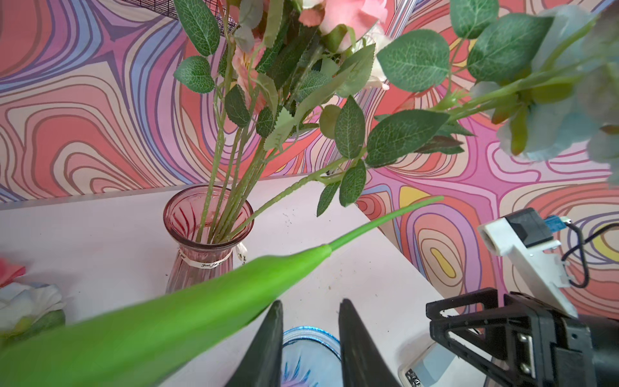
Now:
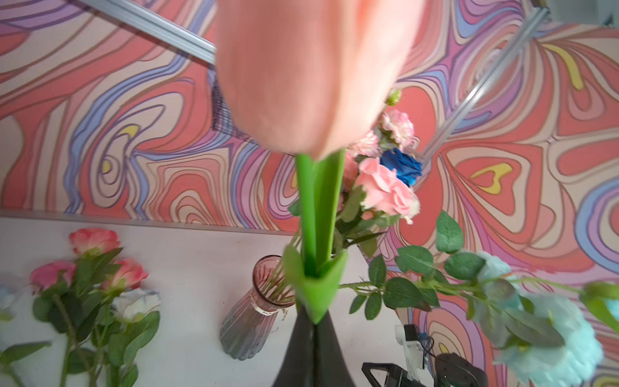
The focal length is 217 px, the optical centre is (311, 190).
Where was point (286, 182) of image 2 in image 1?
[222, 113]
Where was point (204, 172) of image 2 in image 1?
[84, 108]
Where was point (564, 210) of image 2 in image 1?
hidden
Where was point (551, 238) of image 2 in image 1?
hidden
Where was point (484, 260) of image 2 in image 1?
[548, 18]
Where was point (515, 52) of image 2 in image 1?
out of view
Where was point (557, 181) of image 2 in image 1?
hidden
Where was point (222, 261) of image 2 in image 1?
[157, 226]
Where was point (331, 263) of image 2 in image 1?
moved
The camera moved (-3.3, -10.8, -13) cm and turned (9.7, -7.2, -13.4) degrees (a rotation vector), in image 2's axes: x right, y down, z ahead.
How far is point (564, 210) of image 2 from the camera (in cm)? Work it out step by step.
Same point in image 1: hidden, so can't triangulate
Estimated depth: about 54.6 cm
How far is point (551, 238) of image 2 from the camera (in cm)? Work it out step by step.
Same point in image 1: hidden, so can't triangulate
Estimated depth: about 55.7 cm
